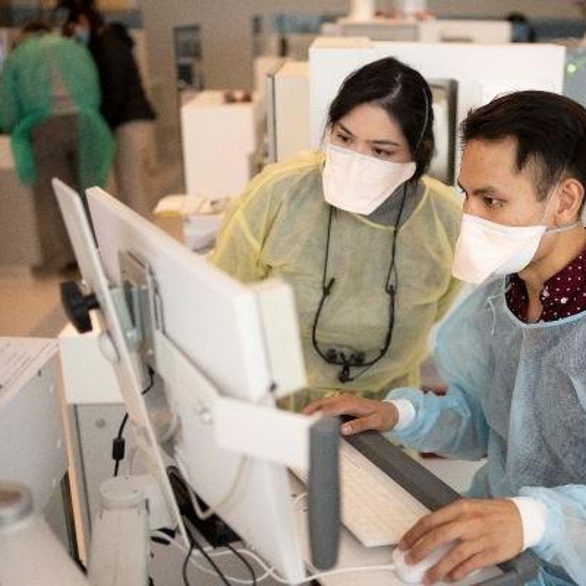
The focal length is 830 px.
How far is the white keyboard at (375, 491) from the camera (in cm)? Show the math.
Endpoints: (341, 440), (428, 513)
Physical span ≈ 13.6 cm
Apparent span = sqrt((428 - 341)^2 + (513 - 440)^2) = 114 px
Depth = focal length * physical span / apparent span = 830 * 13.6 / 114 = 99.0 cm
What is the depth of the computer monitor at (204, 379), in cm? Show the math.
Endpoints: (53, 180), (335, 566)
Physical span ≈ 39.4 cm
Apparent span = sqrt((335 - 53)^2 + (566 - 180)^2) = 478 px
Depth = focal length * physical span / apparent span = 830 * 39.4 / 478 = 68.4 cm
